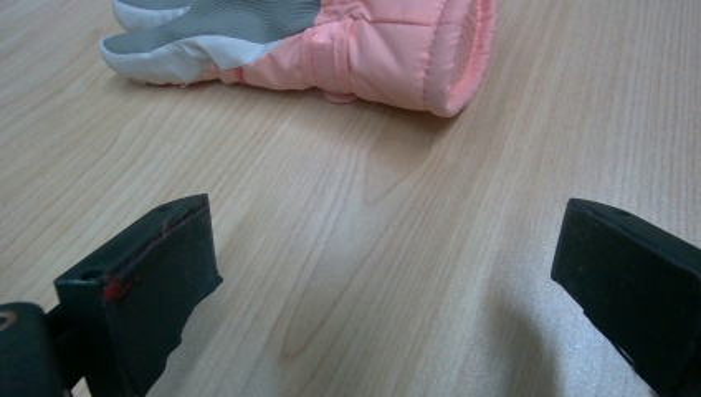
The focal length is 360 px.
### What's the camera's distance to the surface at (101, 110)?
The camera is 7.4in from the surface at (101, 110).

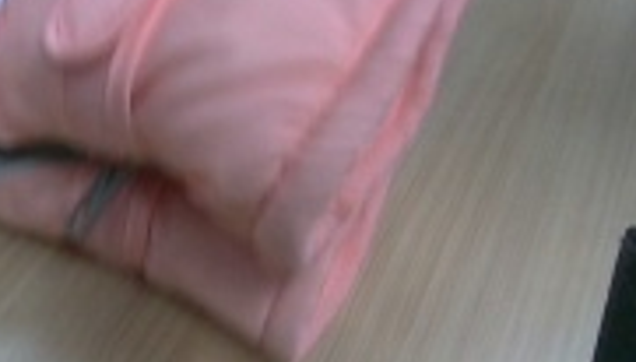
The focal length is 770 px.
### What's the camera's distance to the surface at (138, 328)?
The camera is 7.3in from the surface at (138, 328).

